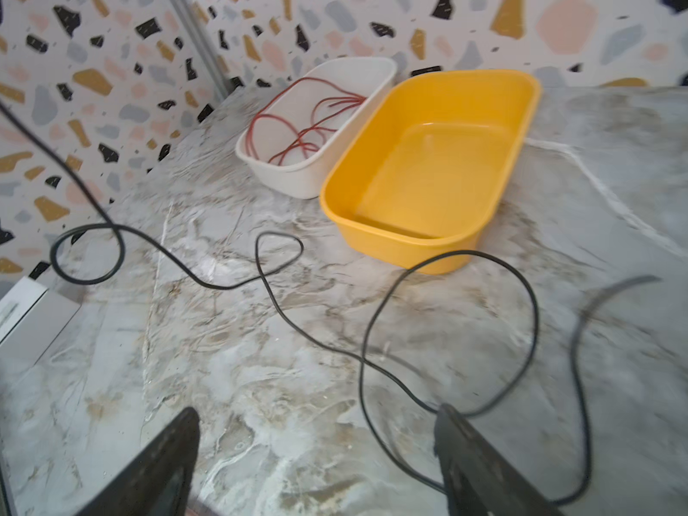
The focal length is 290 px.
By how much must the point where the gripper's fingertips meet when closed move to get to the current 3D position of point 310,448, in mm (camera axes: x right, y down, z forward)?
(-18, 94, 141)

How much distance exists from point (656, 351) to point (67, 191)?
2.810ft

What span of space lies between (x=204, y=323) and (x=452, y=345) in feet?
0.87

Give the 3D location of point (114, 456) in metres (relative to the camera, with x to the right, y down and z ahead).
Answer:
(-0.227, 0.184, 0.268)

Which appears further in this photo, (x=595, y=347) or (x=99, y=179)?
(x=99, y=179)

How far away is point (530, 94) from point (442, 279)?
0.20 m

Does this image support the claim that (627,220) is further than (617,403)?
Yes

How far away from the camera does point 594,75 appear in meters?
0.39

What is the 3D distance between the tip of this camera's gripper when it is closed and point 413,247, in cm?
17.5

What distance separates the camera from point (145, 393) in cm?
29.8

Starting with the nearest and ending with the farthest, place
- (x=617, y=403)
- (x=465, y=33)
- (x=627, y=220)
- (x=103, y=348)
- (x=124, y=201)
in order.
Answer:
(x=617, y=403)
(x=627, y=220)
(x=103, y=348)
(x=465, y=33)
(x=124, y=201)

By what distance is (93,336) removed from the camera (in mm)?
364

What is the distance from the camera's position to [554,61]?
15.79 inches

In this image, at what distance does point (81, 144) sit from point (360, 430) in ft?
2.33

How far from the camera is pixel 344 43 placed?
0.52 meters

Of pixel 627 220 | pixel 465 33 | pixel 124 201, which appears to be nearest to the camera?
pixel 627 220

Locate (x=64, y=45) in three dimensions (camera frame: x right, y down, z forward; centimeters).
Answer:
(-51.2, -36.5, 48.2)

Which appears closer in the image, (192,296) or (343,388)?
(343,388)

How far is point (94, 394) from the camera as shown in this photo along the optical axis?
31.2 cm

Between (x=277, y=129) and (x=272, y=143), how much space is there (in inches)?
0.88

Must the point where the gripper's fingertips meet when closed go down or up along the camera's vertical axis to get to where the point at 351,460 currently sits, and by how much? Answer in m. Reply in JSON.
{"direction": "down", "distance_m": 0.095}

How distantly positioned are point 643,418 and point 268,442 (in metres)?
0.26

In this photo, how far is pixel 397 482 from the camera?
8.34 inches

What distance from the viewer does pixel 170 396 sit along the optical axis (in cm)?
28.9

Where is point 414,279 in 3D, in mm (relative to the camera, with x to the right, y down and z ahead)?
(68, 20, 296)

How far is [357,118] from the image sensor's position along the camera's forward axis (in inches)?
14.68

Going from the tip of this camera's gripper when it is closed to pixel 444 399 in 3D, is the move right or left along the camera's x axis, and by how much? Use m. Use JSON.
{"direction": "right", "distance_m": 0.086}
